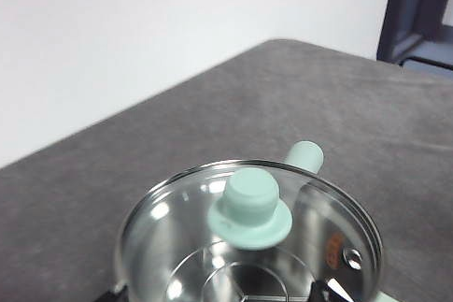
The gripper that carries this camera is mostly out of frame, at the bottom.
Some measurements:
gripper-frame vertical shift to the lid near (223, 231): Down by 3 cm.
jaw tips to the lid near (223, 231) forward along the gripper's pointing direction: 11 cm.
